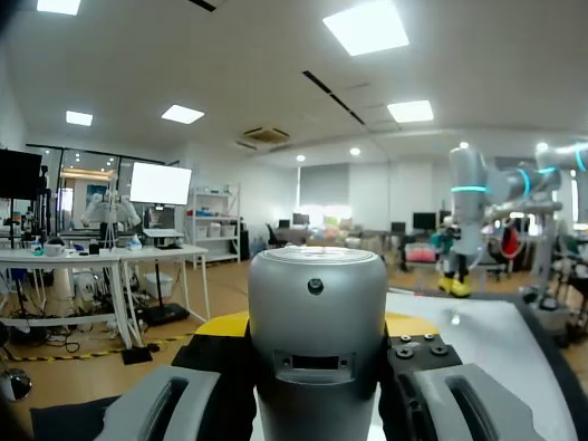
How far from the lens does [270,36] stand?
1676 mm

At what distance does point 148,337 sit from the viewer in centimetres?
158.3

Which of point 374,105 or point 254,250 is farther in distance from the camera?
point 254,250

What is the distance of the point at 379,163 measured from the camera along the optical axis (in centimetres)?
503.6

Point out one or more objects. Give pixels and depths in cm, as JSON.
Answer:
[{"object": "probe", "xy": [316, 306], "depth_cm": 6.9}]

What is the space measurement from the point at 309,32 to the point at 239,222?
4.161m

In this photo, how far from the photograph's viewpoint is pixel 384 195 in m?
4.992

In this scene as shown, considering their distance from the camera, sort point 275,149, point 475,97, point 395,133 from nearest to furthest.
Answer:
point 475,97 → point 395,133 → point 275,149

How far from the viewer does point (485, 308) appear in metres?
0.526

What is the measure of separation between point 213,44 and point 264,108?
1.565 metres

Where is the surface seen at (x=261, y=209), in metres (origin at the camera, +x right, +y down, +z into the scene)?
(-0.812, -0.274, 5.890)

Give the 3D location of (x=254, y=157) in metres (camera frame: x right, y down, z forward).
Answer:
(-0.986, -1.531, 5.666)

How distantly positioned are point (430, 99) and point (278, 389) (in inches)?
135.62

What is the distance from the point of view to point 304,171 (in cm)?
596.7

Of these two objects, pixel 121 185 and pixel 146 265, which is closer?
pixel 146 265

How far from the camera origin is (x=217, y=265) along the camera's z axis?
459.9cm

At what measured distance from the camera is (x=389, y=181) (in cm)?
493.1

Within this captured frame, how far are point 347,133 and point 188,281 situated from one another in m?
3.785
